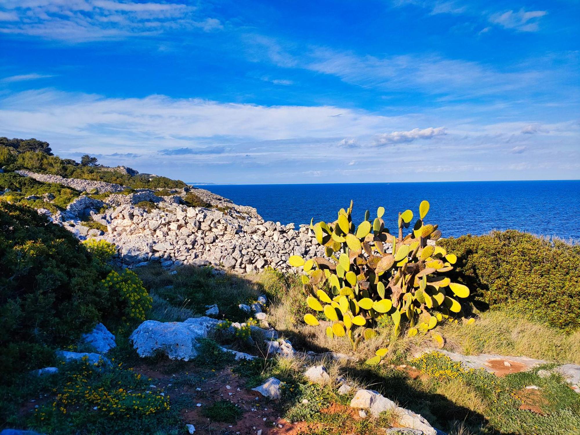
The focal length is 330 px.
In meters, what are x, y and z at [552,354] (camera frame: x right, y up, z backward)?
(4.95, -2.58, -6.31)

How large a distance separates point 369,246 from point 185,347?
13.2 ft

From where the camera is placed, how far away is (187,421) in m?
3.61

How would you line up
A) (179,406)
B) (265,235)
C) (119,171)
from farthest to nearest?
(119,171), (265,235), (179,406)

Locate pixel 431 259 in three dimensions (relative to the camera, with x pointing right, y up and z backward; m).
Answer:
(2.81, -0.83, -6.63)

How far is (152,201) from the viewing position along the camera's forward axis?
2133 cm

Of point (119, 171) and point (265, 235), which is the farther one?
point (119, 171)

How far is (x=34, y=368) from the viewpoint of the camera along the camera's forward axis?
3.94m

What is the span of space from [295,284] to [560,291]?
6414 millimetres

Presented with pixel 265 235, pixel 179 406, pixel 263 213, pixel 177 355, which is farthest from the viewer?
pixel 263 213

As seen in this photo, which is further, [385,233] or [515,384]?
[385,233]

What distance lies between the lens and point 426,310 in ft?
22.7

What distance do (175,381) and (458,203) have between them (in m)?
75.1

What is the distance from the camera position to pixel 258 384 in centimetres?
446

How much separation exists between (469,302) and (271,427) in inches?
250

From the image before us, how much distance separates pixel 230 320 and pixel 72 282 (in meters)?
3.35

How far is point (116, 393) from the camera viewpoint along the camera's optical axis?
372 centimetres

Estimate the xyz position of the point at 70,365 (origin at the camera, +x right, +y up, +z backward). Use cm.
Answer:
(-267, -180, -407)

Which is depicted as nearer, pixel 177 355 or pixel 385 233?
pixel 177 355

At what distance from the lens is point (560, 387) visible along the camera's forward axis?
5.13m

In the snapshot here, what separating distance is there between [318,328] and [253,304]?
77.4 inches

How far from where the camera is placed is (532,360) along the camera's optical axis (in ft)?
20.5

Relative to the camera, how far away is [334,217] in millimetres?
45594
